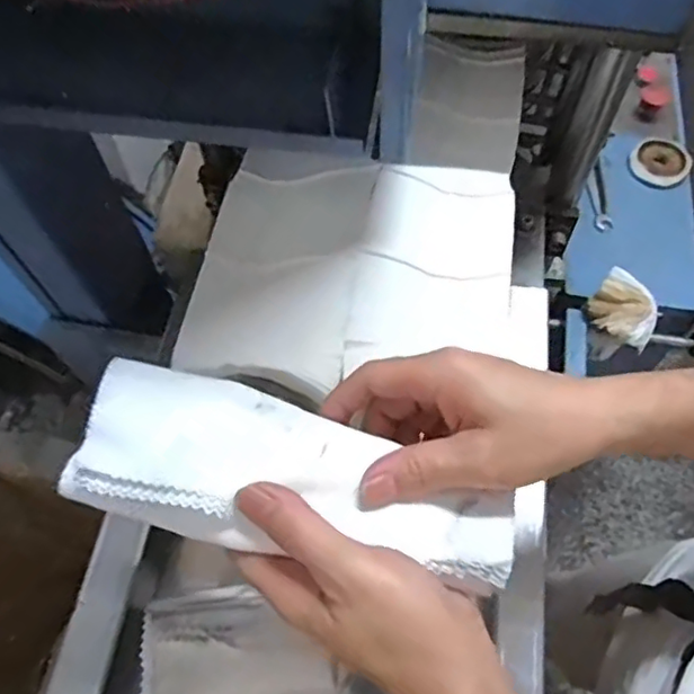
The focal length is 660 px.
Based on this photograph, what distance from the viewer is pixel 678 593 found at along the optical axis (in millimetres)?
477

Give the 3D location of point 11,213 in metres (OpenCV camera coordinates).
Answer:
(-0.296, -0.119, 0.593)

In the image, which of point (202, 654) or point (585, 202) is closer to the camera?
point (202, 654)

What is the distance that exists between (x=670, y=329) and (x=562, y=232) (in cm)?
21.5

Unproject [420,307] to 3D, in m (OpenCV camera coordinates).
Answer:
(0.054, -0.029, 0.474)

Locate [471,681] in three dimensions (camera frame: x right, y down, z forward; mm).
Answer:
(52, 138, 278)

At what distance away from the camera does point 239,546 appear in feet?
1.03

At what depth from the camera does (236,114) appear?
1.459 feet

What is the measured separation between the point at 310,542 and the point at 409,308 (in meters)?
0.22

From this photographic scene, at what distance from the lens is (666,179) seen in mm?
848

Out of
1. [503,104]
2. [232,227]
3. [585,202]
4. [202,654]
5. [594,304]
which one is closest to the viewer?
[202,654]

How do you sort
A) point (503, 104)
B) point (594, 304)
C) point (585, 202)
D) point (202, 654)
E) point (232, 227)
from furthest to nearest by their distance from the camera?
1. point (585, 202)
2. point (594, 304)
3. point (503, 104)
4. point (232, 227)
5. point (202, 654)

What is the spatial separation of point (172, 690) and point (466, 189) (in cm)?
40.7

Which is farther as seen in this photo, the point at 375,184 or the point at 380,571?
the point at 375,184

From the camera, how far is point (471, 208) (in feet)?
1.66

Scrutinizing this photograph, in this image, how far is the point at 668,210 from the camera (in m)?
0.84

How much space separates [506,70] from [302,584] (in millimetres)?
467

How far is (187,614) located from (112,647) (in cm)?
4.9

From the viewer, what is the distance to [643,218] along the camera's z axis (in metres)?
0.83

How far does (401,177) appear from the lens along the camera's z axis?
519mm

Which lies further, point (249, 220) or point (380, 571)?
point (249, 220)

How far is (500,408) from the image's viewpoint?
1.012ft
